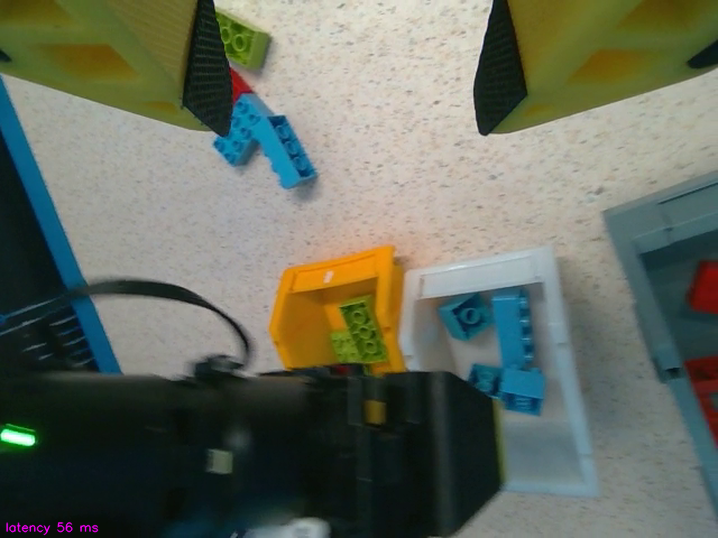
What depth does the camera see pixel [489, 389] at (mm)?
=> 371
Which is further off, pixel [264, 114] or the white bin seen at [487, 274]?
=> pixel [264, 114]
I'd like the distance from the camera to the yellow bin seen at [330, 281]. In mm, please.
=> 391
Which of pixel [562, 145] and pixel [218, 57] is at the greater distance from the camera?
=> pixel [562, 145]
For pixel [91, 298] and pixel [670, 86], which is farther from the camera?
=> pixel [91, 298]
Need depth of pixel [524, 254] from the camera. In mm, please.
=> 325
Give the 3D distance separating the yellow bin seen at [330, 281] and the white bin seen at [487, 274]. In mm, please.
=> 136
